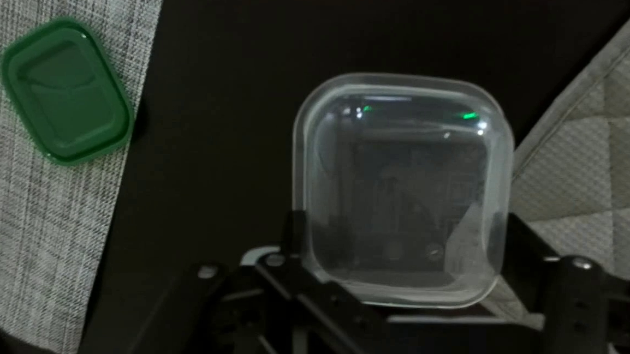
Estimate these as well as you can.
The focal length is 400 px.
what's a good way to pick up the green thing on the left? grip it gently by its raised rim, since it looks thin and smooth and could slip.
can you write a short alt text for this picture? a see-through square tub on a dark surface, with a green piece on a woven mat to the left and quilted fabric to the right.
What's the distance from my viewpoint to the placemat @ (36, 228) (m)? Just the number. 0.340
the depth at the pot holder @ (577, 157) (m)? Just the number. 0.219
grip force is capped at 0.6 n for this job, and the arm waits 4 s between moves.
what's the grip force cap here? the grip force is capped at 0.6 n.
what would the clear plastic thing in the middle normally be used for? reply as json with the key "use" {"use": "storing food or small items"}
